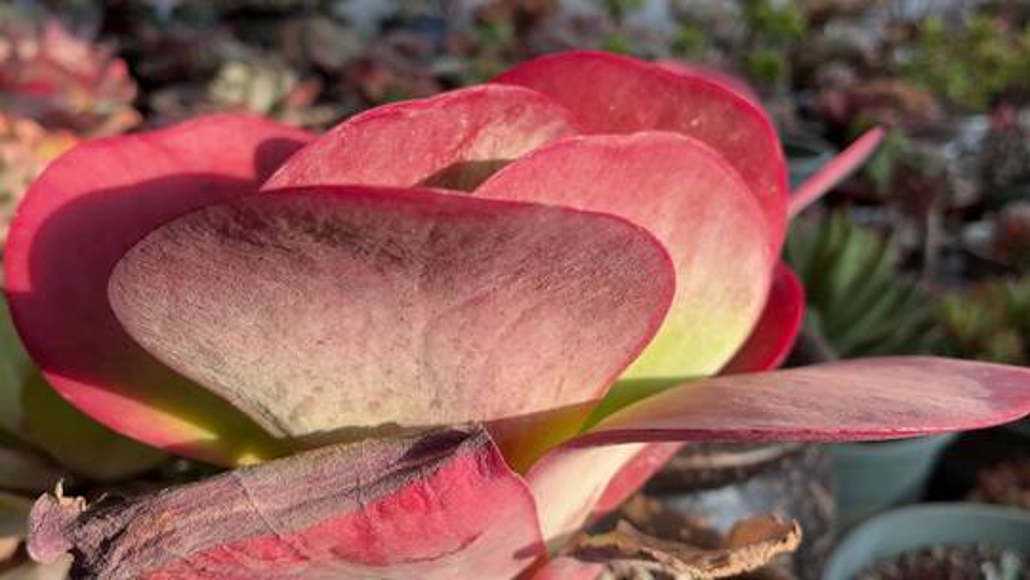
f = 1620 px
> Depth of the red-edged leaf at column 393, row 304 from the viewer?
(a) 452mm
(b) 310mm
(b) 310mm
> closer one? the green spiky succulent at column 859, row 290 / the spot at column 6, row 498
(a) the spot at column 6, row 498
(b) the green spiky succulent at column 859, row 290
(a) the spot at column 6, row 498
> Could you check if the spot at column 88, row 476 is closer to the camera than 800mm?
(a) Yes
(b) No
(a) Yes
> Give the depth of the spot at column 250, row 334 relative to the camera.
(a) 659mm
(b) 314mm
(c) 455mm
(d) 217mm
(b) 314mm
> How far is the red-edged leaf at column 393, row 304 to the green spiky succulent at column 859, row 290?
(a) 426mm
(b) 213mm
(a) 426mm
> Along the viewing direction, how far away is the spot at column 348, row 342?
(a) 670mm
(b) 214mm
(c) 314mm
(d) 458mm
(c) 314mm
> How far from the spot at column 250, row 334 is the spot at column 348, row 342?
19mm
